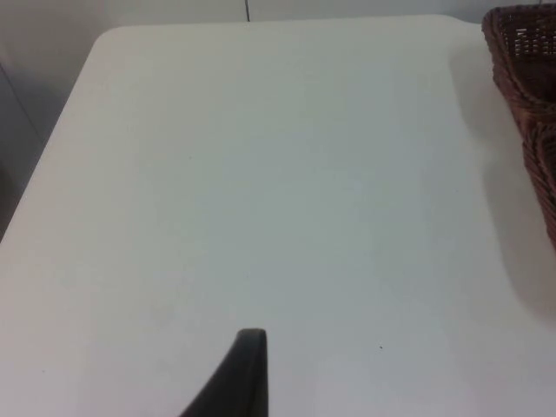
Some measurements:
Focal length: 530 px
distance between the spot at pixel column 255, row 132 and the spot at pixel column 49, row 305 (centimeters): 28.1
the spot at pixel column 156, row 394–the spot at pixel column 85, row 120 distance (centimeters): 36.5
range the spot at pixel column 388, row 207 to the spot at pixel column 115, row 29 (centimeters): 49.5
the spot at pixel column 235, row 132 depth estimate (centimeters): 60.9
